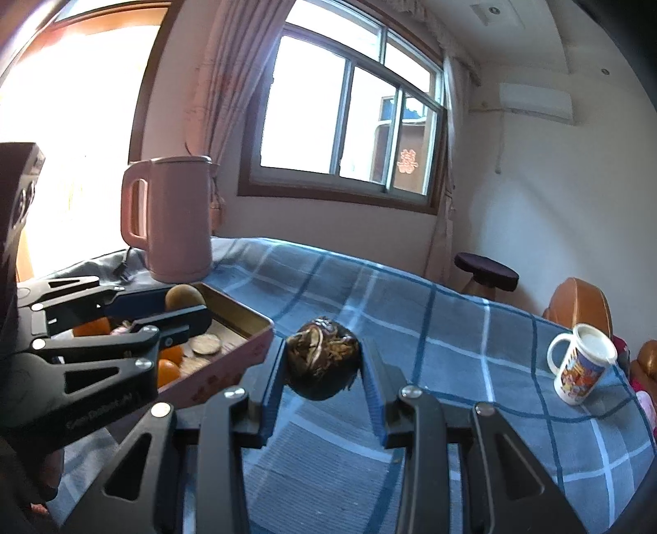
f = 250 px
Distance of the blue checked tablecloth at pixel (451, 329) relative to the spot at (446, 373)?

3.7 in.

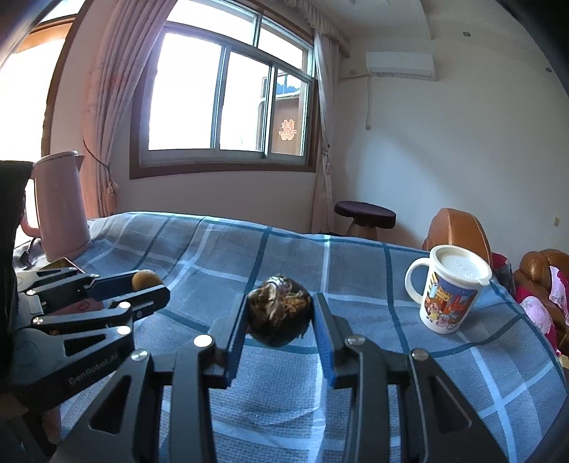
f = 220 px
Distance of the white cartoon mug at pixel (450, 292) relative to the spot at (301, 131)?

91.3 in.

